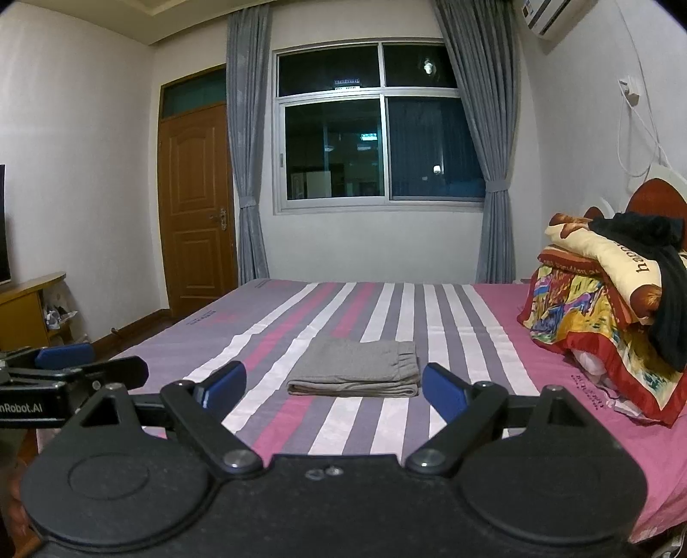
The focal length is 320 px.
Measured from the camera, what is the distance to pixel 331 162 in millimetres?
2304

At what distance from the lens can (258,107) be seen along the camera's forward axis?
2.097 m

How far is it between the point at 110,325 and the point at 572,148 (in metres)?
3.570

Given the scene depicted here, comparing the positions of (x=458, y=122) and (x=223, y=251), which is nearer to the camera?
(x=458, y=122)

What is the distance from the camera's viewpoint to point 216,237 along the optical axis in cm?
249.9

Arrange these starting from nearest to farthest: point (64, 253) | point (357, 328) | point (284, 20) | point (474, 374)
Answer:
point (474, 374) → point (357, 328) → point (64, 253) → point (284, 20)

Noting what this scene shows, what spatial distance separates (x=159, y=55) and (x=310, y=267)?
2.657 m

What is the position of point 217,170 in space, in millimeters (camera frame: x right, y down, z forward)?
(-979, -991, 2354)

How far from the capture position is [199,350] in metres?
0.927

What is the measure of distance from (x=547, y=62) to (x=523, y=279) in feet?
5.399

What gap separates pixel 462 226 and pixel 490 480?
7.852ft

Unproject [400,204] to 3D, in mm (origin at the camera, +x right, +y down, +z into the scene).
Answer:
(461, -643, 2252)

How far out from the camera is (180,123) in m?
2.289

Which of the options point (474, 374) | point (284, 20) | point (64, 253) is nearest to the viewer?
point (474, 374)

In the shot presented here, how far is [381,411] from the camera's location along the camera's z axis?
0.635m

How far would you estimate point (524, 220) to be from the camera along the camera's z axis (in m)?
2.078

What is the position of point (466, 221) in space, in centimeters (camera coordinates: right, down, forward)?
(95.4, -51.9, 219.1)

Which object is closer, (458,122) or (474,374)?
(474,374)

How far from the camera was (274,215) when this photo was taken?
7.901ft

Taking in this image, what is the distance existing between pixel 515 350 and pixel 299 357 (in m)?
0.628

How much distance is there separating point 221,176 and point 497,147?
2.131 metres

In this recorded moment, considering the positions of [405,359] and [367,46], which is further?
[367,46]

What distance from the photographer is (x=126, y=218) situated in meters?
2.238
